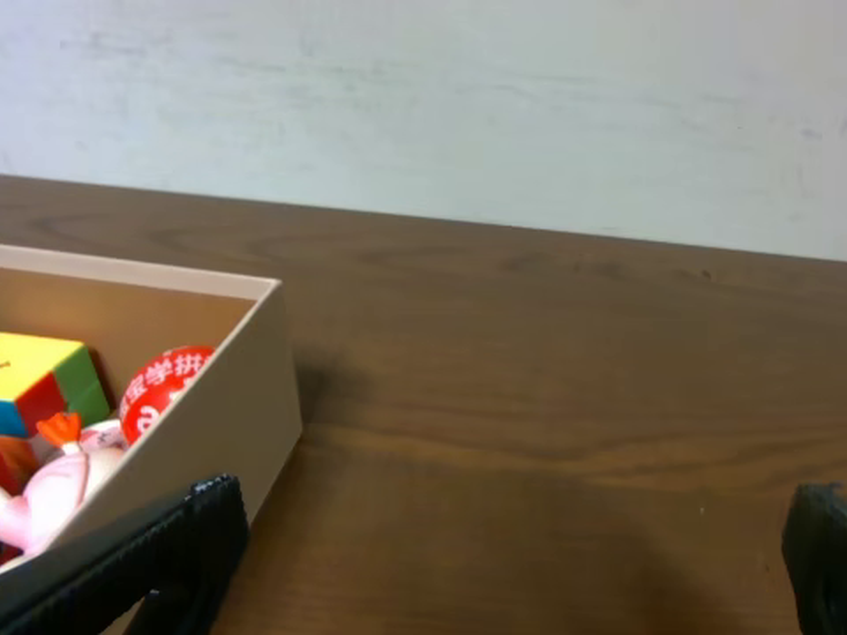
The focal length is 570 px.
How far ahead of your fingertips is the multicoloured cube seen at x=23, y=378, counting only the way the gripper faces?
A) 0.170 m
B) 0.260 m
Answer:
A) 0.170 m
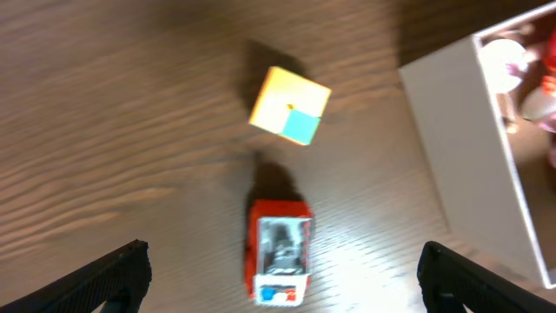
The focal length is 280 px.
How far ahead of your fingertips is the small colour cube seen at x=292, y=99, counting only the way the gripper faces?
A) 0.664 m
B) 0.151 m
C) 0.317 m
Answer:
B) 0.151 m
